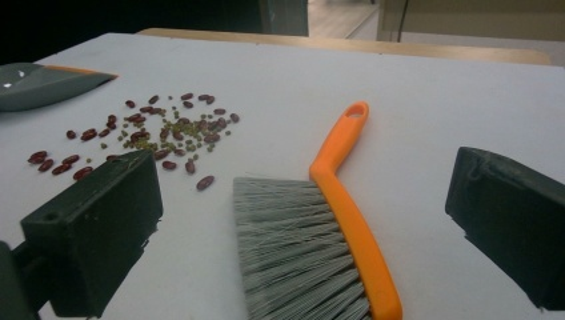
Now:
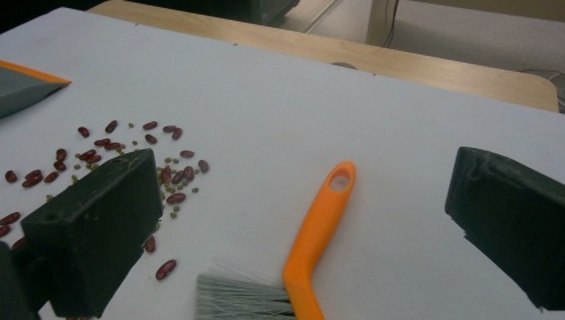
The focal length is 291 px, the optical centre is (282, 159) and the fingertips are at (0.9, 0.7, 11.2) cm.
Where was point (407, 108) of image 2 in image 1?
[412, 71]
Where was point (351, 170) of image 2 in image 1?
[364, 106]
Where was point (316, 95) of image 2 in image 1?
[329, 69]
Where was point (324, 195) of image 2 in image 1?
[343, 121]
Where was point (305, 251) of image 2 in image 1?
[329, 156]
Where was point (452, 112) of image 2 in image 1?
[453, 71]
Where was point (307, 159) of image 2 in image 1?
[325, 106]
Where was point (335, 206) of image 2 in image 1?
[353, 127]
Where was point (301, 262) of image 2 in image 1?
[326, 162]
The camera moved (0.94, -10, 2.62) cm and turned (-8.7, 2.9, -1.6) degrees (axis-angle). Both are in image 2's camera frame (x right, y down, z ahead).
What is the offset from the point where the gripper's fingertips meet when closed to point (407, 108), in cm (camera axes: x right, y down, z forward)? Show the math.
Match in image 1: (412, 71)
Lens distortion: small
With the camera's turn undone = (412, 71) rotated by (8.7, -2.9, 1.6) degrees = (405, 26)
Parallax in y = 26 - 108 = -82 px
Pixels from centre = 26 - 159 = -133 px
Depth = (focal length * move down - pixels from centre * move ahead) / parallax = (291 * (-10) - (-133) * 2.62) / (-82) = (-2910 - (-348.46)) / (-82) = -2561.54 / (-82) = 31.2 cm
Right of the camera = (x - centre x) * depth / focal length = (407 - 282) * 31.2 / 291 = 13.4 cm
Down from the camera = (y - centre y) * depth / focal length = (108 - 159) * 31.2 / 291 = -5.5 cm
Offset = (right, down, depth) - fingertips = (13.4, -5.5, 31.2) - (0.9, 0.7, 11.2) = (12.5, -6.2, 20.0) cm
Would closing now pinch that exact spot? no
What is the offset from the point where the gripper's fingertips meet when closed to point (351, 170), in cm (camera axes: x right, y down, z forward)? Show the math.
Match in image 1: (364, 106)
Lens distortion: small
With the camera's turn undone = (364, 106) rotated by (8.7, -2.9, 1.6) degrees = (353, 62)
Parallax in y = 62 - 170 = -108 px
Pixels from centre = 62 - 159 = -97 px
Depth = (focal length * move down - pixels from centre * move ahead) / parallax = (291 * (-10) - (-97) * 2.62) / (-108) = (-2910 - (-254.14)) / (-108) = -2655.86 / (-108) = 24.6 cm
Right of the camera = (x - centre x) * depth / focal length = (351 - 282) * 24.6 / 291 = 5.8 cm
Down from the camera = (y - centre y) * depth / focal length = (170 - 159) * 24.6 / 291 = 0.9 cm
Offset = (right, down, depth) - fingertips = (5.8, 0.9, 24.6) - (0.9, 0.7, 11.2) = (4.9, 0.2, 13.4) cm
Would closing now pinch that exact spot? no
